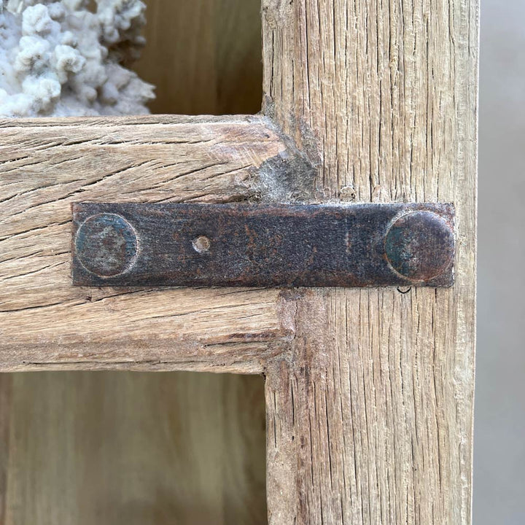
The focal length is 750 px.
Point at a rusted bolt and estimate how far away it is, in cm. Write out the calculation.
Pixel: (420, 246)
Edge pixels: (406, 277), (434, 213)
Size in pixels = sqrt((434 - 406)^2 + (277 - 213)^2) = 70 px
Real size ≈ 2.1 cm
Distance = focal length * real size / size in pixels = 750 * 2.1 / 70 = 22.5 cm
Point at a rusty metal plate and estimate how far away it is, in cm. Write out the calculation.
Pixel: (262, 243)
Edge pixels: (72, 243), (451, 243)
Size in pixels = 451 - 72 = 379 px
Real size ≈ 11.4 cm
Distance = focal length * real size / size in pixels = 750 * 11.4 / 379 = 22.6 cm
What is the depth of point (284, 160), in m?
0.23
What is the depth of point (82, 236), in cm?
22.5
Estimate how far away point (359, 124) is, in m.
0.23
